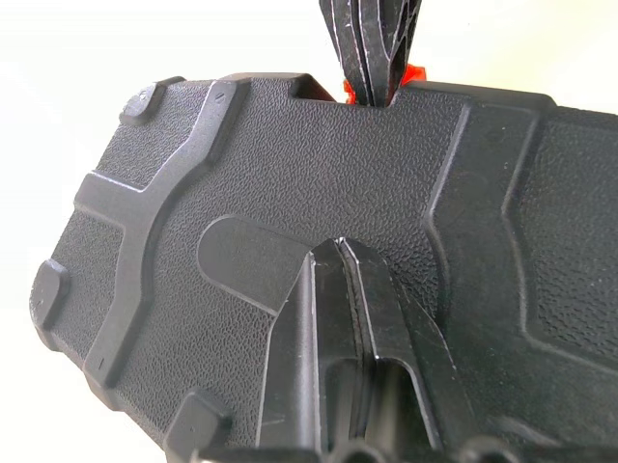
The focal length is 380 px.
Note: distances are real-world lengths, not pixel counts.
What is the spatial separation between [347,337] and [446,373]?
1.7 centimetres

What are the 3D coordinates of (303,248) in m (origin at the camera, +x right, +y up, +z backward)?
(-0.001, -0.004, -0.108)

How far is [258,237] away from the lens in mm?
116

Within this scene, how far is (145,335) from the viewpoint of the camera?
129 millimetres

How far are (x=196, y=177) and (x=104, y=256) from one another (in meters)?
0.05

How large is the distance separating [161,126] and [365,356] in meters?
0.14

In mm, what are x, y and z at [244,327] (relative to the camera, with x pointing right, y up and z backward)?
(-18, -27, -109)

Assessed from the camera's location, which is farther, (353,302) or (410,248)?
(410,248)

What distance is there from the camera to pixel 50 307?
159mm

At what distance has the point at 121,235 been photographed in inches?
5.79

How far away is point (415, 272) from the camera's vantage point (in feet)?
0.30

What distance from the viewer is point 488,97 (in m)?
0.10

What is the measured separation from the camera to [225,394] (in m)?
0.11

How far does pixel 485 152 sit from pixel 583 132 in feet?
0.07

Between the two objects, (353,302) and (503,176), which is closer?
(353,302)

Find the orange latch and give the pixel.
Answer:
(414,76)

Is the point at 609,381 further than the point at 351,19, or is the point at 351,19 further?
the point at 351,19

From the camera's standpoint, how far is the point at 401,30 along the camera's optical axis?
0.353 feet
